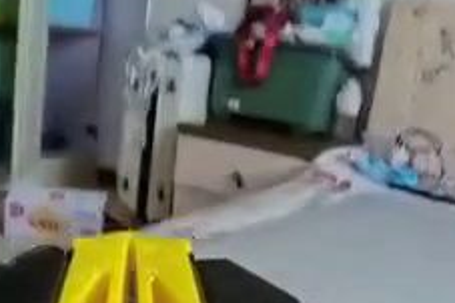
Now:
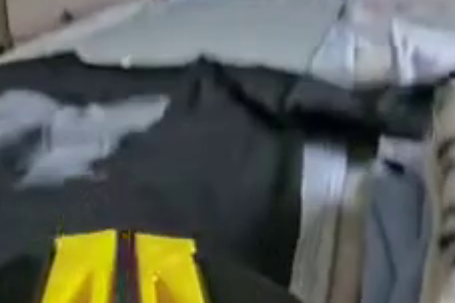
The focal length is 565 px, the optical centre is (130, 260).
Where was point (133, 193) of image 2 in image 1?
out of view
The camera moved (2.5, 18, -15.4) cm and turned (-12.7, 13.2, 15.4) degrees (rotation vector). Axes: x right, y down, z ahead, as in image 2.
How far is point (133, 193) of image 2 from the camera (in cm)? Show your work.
Match in image 1: out of view, so can't triangulate
Depth by eye ≈ 50.8 cm
